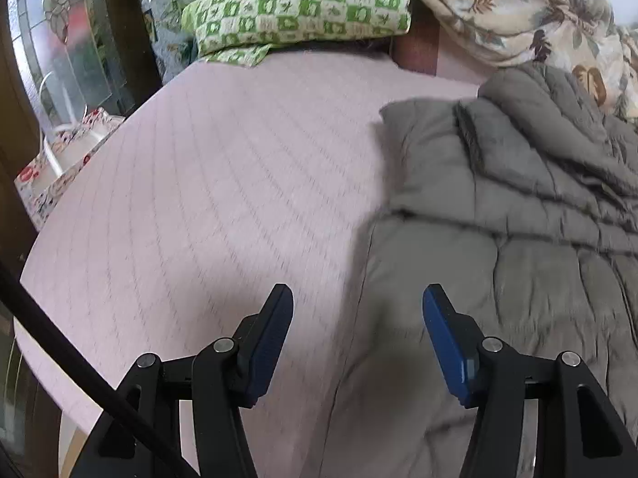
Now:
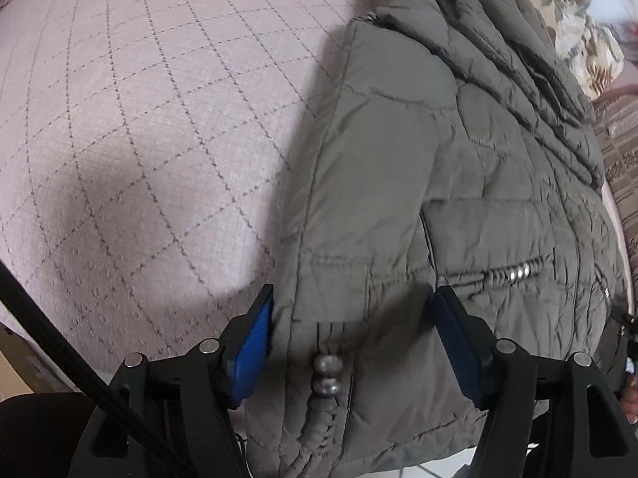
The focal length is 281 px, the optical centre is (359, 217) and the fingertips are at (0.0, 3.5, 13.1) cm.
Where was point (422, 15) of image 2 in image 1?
[439, 190]
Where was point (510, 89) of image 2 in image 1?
[560, 220]
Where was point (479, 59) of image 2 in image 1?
[514, 209]
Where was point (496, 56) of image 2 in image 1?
[536, 190]
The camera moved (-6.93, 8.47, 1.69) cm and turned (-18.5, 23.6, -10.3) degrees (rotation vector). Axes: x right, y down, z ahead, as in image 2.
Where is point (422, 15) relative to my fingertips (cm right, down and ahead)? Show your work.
Match in image 1: (439, 190)
Lens distortion: too large to triangulate
Estimated depth ≈ 18.6 cm
Right of the camera ≈ 5.3 cm
Down from the camera ≈ -16.9 cm
Offset = (right, down, depth) - fingertips = (5.3, -16.9, 18.6) - (0.0, 3.5, 13.1) = (5.3, -20.4, 5.5) cm
If I closed now, would that point be between the fingertips? no
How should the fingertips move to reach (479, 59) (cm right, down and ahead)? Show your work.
Match in image 1: (514, 209)
Lens distortion: too large to triangulate
Estimated depth ≈ 21.4 cm
Right of the camera ≈ 11.2 cm
Down from the camera ≈ -14.8 cm
Offset = (right, down, depth) - fingertips = (11.2, -14.8, 21.4) - (0.0, 3.5, 13.1) = (11.2, -18.3, 8.3) cm
If I closed now, would that point be between the fingertips? no
